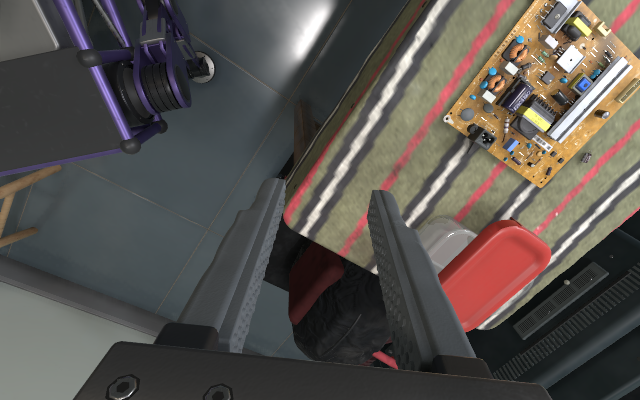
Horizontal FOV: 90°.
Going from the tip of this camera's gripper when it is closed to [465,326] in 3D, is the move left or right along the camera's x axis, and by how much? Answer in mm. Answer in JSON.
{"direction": "right", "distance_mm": 193}

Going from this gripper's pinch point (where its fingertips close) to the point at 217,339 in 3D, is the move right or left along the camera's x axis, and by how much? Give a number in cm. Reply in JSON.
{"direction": "left", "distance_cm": 2.7}

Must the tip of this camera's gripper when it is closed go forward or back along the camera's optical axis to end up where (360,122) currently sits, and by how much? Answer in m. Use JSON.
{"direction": "forward", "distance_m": 0.210}

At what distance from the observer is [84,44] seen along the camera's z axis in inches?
19.93

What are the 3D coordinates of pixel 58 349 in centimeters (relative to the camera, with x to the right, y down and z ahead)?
(-93.5, 53.4, 115.4)

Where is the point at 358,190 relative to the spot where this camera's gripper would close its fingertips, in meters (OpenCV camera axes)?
(0.046, -0.012, 0.250)

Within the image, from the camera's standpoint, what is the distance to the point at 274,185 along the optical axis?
154 millimetres

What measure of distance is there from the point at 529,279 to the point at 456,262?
3.87 inches

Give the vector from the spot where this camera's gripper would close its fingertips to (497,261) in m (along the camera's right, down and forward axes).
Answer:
(0.212, 0.075, 0.224)

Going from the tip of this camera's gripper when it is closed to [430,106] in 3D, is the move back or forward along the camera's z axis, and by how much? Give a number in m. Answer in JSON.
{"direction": "forward", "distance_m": 0.208}

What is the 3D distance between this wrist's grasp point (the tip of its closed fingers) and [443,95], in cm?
27.3

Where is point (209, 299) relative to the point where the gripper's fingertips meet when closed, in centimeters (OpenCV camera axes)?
(-3.2, 2.6, -8.4)

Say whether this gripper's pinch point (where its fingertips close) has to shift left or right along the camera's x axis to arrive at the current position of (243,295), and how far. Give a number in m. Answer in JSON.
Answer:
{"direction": "left", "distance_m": 0.025}

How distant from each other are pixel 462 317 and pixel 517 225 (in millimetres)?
147

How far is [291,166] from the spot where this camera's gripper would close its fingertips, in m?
0.892

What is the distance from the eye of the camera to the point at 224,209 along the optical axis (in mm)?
1253

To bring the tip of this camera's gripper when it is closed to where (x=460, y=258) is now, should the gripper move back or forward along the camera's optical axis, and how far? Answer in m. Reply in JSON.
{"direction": "forward", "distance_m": 0.225}

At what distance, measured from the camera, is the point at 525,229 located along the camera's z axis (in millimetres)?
371

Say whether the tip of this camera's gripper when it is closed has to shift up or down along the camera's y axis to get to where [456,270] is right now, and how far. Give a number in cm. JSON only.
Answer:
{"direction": "down", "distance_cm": 8.6}

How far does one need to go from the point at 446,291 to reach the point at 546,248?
0.126 metres
